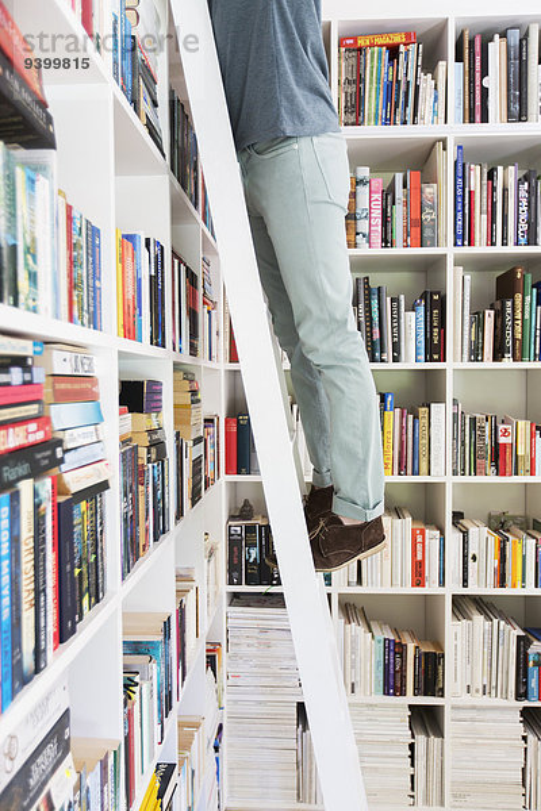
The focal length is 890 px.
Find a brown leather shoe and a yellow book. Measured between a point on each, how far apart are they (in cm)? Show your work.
Brown leather shoe: pixel (311, 512), depth: about 188.0 cm
Yellow book: pixel (119, 287), depth: about 160.1 cm
Gap across the image: about 57.1 cm
Depth gap = 188.0 - 160.1 = 27.9 cm
Total distance = sqrt(gap across the image^2 + depth gap^2) = sqrt(57.1^2 + 27.9^2) = 63.6 cm
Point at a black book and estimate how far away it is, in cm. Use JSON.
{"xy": [15, 592], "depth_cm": 115.6}
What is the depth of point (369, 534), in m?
1.743
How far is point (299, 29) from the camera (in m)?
1.686
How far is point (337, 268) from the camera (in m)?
1.610
